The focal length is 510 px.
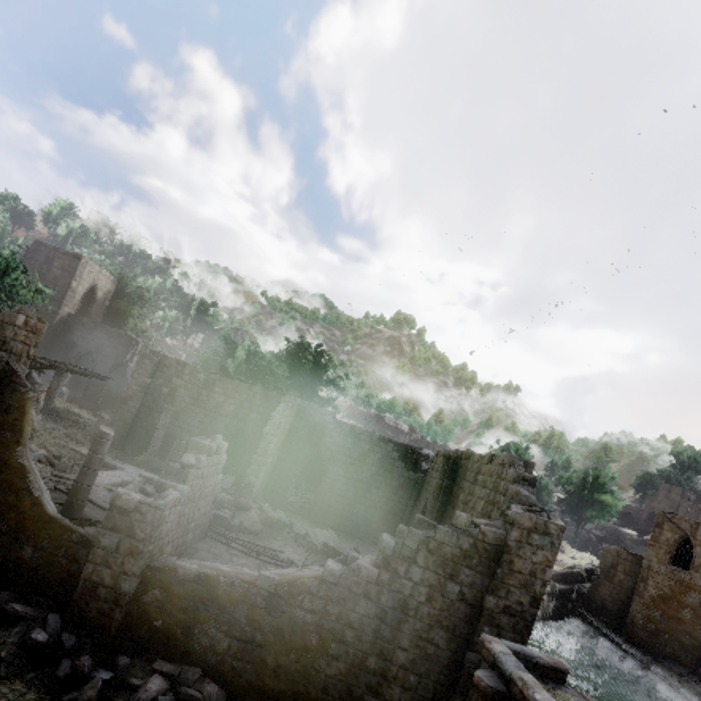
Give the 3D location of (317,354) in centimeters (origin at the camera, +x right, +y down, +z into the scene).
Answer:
(-377, 80, 6068)

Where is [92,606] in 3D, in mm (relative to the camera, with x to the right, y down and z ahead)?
(-6341, 6372, 12237)

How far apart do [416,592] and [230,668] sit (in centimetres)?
503

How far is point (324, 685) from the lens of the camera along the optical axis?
12.1 meters

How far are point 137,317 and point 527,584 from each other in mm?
47423

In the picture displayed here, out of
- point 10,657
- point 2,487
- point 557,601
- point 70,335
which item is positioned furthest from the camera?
point 557,601

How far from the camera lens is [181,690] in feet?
37.0

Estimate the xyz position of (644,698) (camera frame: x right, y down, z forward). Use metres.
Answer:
(20.49, 24.31, 32.88)

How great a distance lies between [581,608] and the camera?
155 ft

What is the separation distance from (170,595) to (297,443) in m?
20.1

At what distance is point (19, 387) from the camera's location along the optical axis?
1368 centimetres

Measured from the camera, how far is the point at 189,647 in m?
12.3

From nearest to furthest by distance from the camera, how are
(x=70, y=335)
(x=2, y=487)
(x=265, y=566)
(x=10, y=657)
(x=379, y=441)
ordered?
(x=10, y=657) → (x=2, y=487) → (x=265, y=566) → (x=379, y=441) → (x=70, y=335)

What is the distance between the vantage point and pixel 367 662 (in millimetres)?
12255

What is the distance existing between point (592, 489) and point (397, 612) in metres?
75.1

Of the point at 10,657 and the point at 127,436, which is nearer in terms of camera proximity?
the point at 10,657

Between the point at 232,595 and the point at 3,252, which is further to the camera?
the point at 3,252

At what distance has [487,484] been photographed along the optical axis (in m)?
16.6

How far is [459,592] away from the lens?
12.4 metres

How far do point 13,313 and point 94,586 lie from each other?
24.2 feet

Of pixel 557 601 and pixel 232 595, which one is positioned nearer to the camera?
pixel 232 595

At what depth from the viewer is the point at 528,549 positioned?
40.3 feet

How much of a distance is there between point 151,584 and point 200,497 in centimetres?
474
